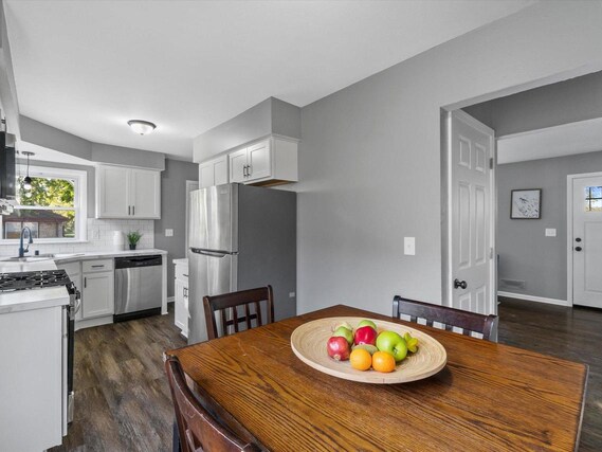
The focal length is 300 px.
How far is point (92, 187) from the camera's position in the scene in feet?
13.8

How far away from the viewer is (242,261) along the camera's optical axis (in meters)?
2.54

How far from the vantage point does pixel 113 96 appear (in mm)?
2622

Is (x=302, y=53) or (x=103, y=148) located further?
(x=103, y=148)

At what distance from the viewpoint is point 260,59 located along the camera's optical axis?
6.91 feet

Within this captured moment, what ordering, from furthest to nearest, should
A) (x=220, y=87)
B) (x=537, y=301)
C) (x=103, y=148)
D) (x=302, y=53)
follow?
1. (x=537, y=301)
2. (x=103, y=148)
3. (x=220, y=87)
4. (x=302, y=53)

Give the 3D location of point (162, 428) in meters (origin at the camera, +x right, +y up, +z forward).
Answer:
(-0.88, -1.28, 1.88)

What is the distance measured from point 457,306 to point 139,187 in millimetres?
4307

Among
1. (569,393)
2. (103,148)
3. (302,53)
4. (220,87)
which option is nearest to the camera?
(569,393)

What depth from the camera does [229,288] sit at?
2.51 meters

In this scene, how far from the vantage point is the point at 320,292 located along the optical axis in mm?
2762

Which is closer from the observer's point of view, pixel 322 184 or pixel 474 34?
pixel 474 34

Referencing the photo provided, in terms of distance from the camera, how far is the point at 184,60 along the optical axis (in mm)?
2092

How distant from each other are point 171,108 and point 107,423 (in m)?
2.62

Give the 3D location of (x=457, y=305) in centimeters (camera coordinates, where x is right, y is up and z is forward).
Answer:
(105, -54, 210)

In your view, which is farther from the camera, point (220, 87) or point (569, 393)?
point (220, 87)

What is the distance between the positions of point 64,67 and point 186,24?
1.12 m

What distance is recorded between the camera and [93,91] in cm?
251

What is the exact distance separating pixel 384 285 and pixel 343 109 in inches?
57.3

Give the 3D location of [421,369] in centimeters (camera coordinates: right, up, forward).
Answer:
(36, -43, 92)

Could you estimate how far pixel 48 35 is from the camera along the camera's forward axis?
176 centimetres

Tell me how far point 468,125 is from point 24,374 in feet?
10.4

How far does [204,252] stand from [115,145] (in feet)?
8.45
